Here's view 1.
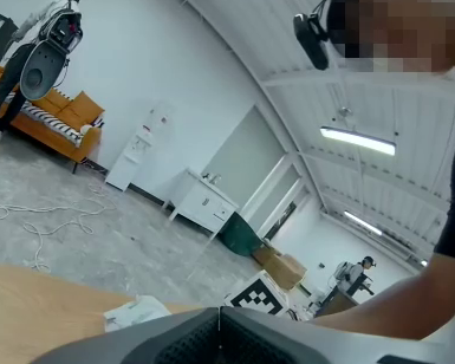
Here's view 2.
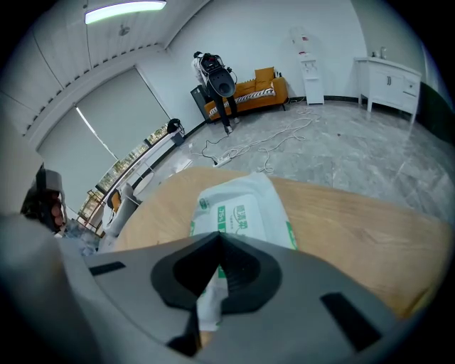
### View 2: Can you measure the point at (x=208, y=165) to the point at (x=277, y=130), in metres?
It's about 0.96 meters.

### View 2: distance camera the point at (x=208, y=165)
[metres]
Close to 1.29 meters.

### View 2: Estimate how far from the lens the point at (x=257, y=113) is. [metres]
Depth: 1.87 meters.

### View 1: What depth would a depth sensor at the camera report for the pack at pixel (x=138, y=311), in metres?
0.23 meters.

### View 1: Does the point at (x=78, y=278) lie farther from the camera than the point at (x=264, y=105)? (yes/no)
No

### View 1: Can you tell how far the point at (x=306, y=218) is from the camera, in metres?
5.03 meters, roughly.

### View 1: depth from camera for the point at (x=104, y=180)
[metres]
Looks like 2.16 meters.

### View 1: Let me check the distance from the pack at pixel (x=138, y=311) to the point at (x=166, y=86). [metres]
~2.85 meters

